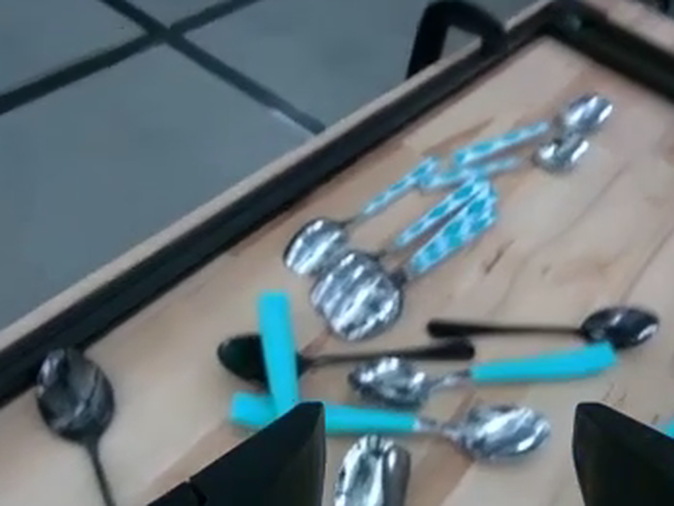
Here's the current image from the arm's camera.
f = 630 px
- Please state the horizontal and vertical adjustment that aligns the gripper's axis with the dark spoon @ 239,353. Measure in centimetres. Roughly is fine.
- The in-plane displacement from the gripper axis to the dark spoon @ 239,353 amounts to 10 cm left and 9 cm down.
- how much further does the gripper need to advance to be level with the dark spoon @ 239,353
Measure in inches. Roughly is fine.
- The dark spoon @ 239,353: 10 in.
